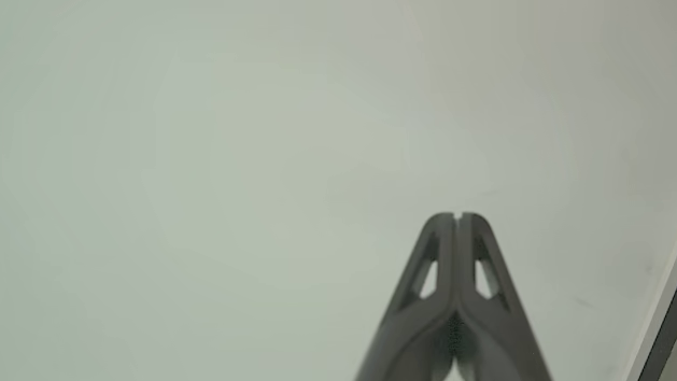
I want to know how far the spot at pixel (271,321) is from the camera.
89.5 centimetres
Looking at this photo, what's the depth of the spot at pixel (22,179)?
79.9 centimetres
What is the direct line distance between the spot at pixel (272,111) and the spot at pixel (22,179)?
35.8 centimetres
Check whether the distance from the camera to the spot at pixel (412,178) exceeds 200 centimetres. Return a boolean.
False
